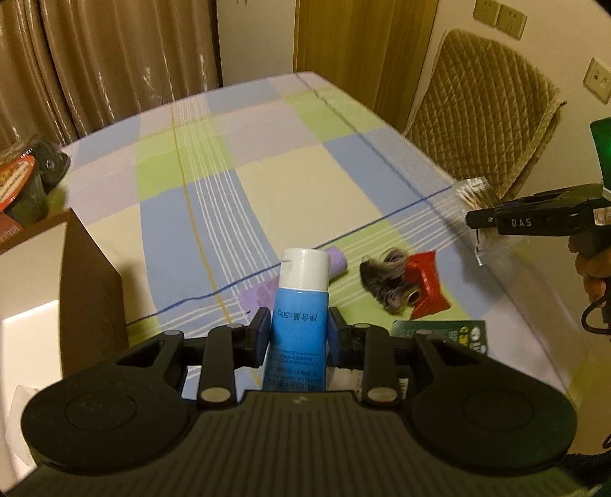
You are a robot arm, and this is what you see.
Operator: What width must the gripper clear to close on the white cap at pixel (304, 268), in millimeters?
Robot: About 25 mm
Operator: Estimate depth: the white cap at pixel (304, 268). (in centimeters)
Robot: About 14.0 cm
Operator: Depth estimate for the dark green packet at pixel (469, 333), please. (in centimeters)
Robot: About 22.4 cm
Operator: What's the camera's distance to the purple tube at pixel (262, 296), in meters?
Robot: About 0.268 m
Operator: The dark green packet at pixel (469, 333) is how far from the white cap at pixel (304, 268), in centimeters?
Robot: About 19.3 cm
